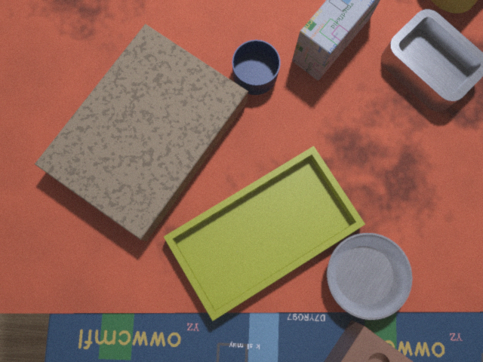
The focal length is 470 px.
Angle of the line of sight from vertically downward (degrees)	10
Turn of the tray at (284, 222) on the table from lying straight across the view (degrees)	32
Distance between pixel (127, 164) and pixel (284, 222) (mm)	147
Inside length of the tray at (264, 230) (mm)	145
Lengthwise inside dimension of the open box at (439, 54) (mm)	68
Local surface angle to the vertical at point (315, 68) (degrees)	0
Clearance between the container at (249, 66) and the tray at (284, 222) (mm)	70
